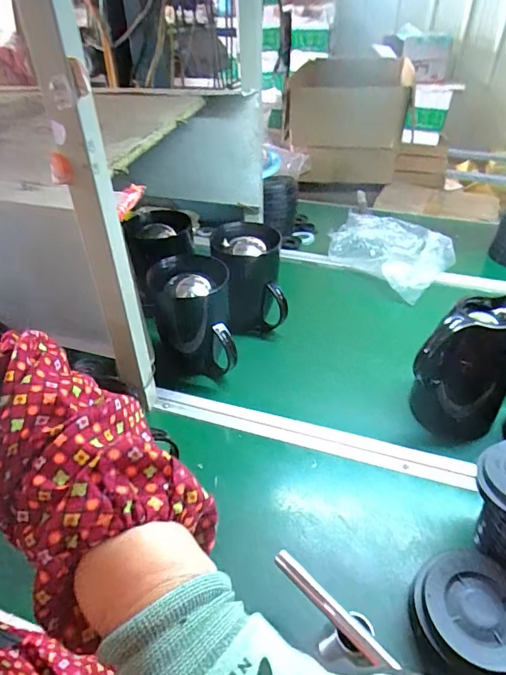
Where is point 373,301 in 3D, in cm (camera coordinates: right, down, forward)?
(26.9, -8.0, 100.5)

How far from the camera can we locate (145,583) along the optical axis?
0.210 m

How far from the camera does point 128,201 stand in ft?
1.870

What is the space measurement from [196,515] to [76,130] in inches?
15.27

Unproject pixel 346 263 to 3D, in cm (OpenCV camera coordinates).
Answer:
(21.9, -17.2, 105.5)

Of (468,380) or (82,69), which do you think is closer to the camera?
(82,69)

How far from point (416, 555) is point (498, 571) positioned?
3.63 inches

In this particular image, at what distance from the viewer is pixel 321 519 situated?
1.919 feet

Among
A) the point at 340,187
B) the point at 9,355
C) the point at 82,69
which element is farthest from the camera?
the point at 340,187

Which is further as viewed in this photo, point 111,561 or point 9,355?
point 9,355

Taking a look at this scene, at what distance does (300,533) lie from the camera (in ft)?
1.867

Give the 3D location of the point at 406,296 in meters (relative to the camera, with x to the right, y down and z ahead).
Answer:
(0.335, -0.089, 0.987)

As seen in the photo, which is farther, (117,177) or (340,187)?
(340,187)

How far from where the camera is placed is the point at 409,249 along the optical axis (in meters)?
1.060

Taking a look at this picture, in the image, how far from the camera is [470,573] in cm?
48.6

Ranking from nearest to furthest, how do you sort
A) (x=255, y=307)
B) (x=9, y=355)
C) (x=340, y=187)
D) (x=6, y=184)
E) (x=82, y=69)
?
(x=9, y=355) → (x=82, y=69) → (x=6, y=184) → (x=255, y=307) → (x=340, y=187)

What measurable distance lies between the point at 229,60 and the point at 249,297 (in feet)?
4.479

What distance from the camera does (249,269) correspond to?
32.07 inches

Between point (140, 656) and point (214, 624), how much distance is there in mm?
34

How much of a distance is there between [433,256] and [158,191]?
0.682 metres

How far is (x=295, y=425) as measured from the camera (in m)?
0.696

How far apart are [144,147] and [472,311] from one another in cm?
57.6

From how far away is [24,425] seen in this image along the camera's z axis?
270 mm
